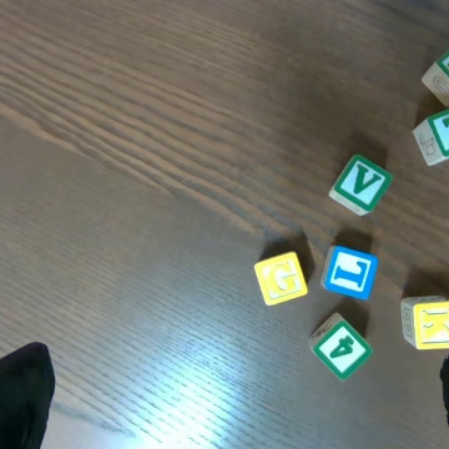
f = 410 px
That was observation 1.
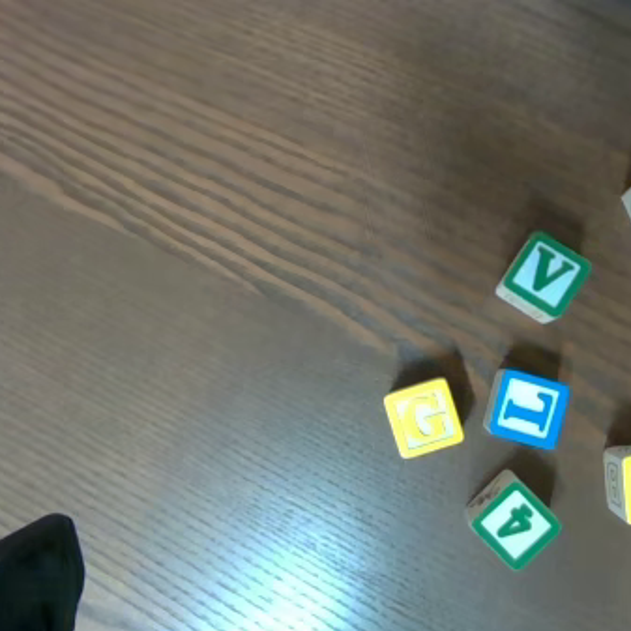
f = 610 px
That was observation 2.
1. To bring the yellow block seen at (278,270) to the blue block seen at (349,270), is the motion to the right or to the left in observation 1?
Right
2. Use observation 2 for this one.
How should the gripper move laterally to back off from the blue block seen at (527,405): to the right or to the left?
Left
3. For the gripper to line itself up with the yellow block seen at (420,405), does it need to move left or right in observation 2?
Right
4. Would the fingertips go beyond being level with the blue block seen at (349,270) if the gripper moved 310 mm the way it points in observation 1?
Yep
